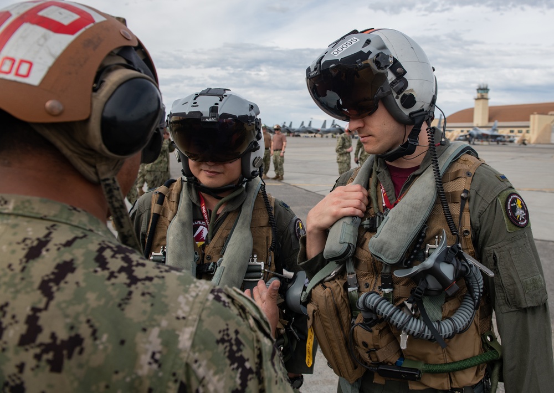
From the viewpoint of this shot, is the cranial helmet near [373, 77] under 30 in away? No.
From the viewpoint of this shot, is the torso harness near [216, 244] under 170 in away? Yes.
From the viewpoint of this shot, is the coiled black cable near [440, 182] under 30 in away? No.
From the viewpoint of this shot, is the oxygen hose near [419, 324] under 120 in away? Yes.
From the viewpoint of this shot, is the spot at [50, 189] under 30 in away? No.
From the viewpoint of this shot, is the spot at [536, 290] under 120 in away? Yes.
